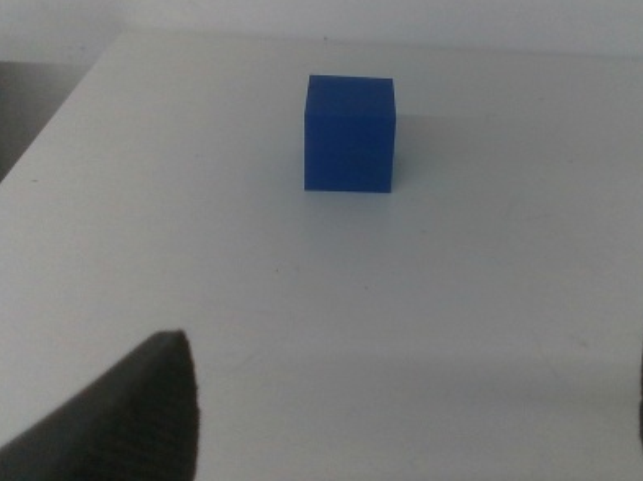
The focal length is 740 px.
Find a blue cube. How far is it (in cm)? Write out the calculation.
Location: (350, 136)
Opposite edges: (348, 190), (351, 77)
Span in pixels = sqrt((351 - 348)^2 + (190 - 77)^2) = 113 px
Physical span: about 6.8 cm
Depth = focal length * physical span / span in pixels = 740 * 6.8 / 113 = 44.5 cm
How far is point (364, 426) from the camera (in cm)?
29.4
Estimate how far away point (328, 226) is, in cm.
40.8
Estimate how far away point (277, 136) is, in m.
0.488
